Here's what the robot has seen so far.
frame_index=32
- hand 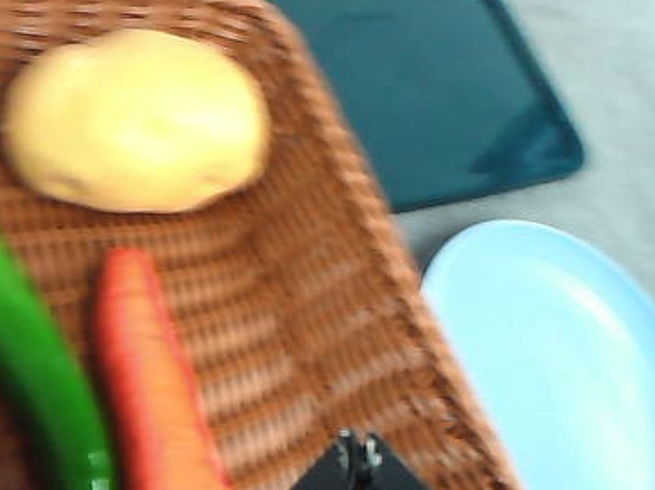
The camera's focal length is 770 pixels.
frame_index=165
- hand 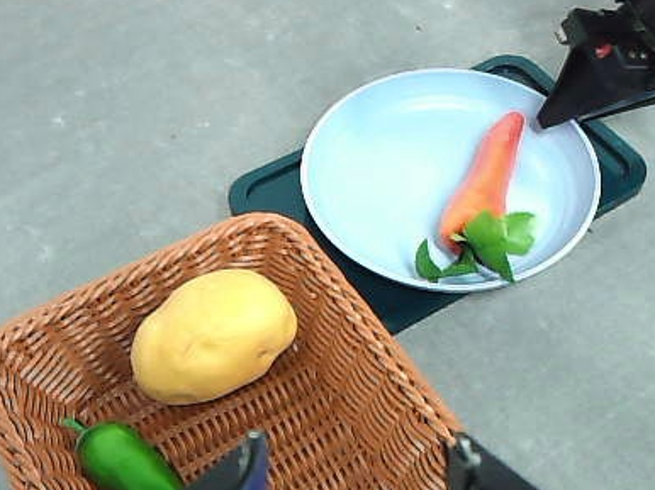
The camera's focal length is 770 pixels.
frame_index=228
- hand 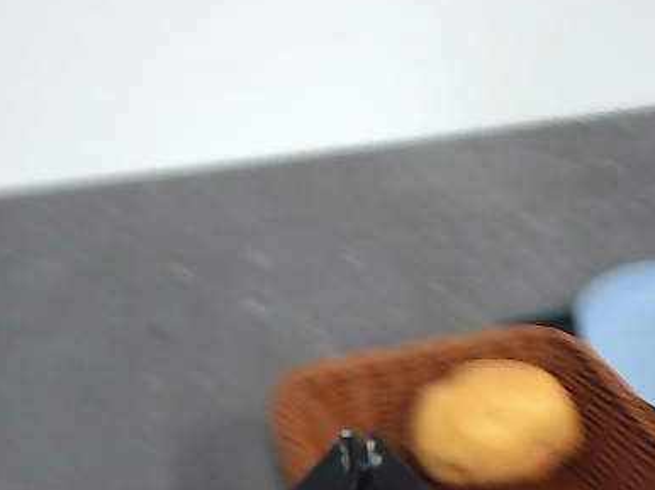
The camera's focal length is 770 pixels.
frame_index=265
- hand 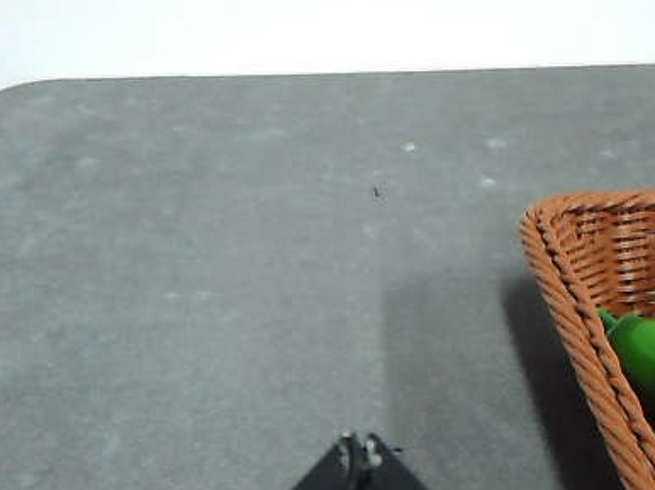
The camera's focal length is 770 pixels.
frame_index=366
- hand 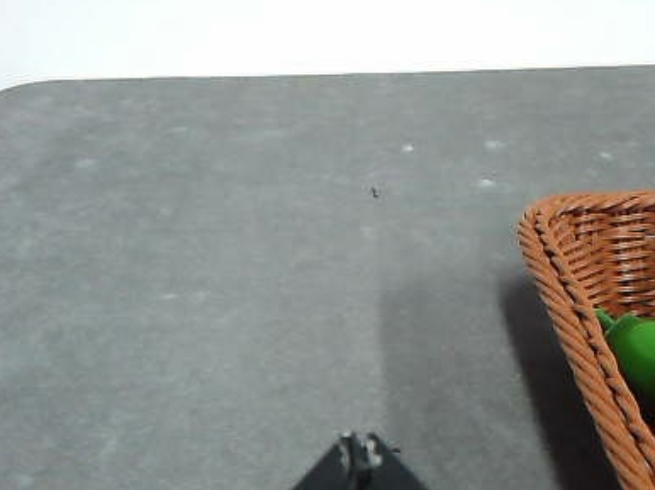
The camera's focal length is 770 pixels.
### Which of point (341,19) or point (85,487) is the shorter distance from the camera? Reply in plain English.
Point (85,487) is closest.

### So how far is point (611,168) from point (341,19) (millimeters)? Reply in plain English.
Best guess: 320 mm.

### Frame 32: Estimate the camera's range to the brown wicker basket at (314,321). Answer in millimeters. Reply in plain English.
Roughly 318 mm from the viewpoint.

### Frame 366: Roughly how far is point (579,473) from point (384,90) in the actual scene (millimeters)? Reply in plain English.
approx 492 mm

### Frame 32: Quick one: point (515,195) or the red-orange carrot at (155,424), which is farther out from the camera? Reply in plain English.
Point (515,195) is further away.

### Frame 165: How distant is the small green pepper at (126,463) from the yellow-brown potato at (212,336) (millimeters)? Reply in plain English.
I'd say 78 mm.

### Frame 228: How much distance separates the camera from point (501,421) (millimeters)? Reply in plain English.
I'd estimate 394 mm.

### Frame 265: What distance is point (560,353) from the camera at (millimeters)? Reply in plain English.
Maybe 355 mm.

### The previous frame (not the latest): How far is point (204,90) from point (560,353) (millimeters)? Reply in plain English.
Just about 480 mm.

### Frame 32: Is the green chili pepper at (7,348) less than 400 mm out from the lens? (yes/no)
yes

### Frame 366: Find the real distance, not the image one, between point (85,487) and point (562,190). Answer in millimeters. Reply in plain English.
It's about 358 mm.

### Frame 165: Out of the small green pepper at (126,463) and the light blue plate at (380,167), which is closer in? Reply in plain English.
The nearer one is the small green pepper.

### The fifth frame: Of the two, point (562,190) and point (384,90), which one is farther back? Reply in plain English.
Point (384,90).

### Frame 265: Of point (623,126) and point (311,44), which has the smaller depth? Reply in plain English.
That would be point (623,126).

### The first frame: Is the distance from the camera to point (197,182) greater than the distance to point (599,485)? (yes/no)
no

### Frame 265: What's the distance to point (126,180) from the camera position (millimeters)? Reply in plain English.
About 551 mm from the camera.

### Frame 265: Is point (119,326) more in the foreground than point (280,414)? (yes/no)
no

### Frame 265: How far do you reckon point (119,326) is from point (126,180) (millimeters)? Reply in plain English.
Looks like 188 mm.

